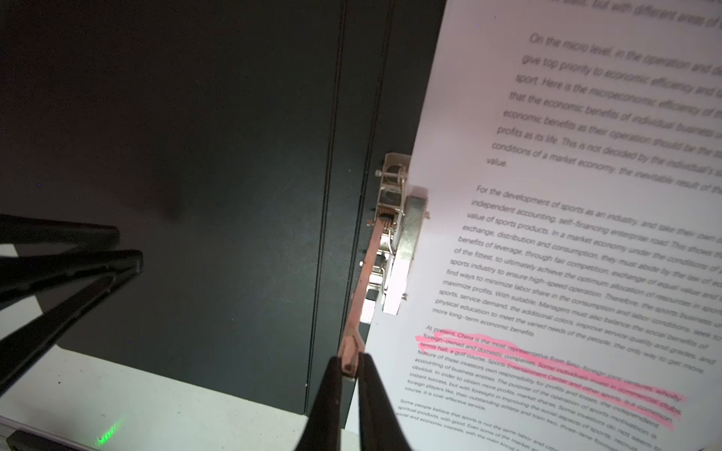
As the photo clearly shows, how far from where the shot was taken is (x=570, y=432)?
0.169m

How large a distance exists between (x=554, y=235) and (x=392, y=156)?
8.8 cm

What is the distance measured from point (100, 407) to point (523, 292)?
1.313 ft

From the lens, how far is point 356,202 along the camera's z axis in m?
0.136

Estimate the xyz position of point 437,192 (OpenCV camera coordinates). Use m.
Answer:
(0.044, -0.014, 0.127)

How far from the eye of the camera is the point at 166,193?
5.98 inches

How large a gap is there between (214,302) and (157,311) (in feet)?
0.172

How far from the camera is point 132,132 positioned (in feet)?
0.462

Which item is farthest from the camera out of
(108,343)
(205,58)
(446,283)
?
(108,343)

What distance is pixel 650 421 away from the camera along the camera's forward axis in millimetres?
158

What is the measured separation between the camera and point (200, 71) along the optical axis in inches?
4.88

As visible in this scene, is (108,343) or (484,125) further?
(108,343)

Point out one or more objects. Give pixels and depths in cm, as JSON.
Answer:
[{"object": "metal spine clip", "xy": [391, 234], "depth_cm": 13.6}]

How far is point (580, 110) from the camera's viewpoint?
10.6 cm

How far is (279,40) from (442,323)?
0.166m

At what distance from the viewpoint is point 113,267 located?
0.133m

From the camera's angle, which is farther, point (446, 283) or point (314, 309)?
point (314, 309)

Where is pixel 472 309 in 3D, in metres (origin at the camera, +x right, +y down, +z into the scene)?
(0.071, 0.047, 0.148)
